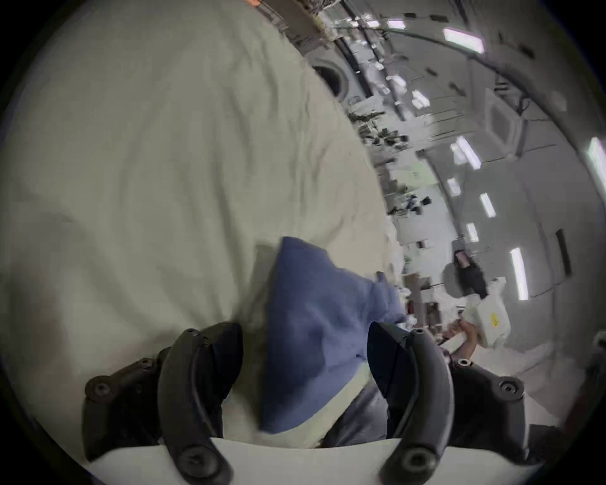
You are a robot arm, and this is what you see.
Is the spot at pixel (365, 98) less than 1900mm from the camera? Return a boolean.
true
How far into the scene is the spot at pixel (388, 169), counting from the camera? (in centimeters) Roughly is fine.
approximately 448cm
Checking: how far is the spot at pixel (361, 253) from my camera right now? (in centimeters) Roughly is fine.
approximately 37cm
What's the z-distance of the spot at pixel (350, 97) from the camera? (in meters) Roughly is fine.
approximately 1.11m
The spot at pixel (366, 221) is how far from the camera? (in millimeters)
approximately 436mm
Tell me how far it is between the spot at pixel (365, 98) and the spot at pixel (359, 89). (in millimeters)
approximately 106mm
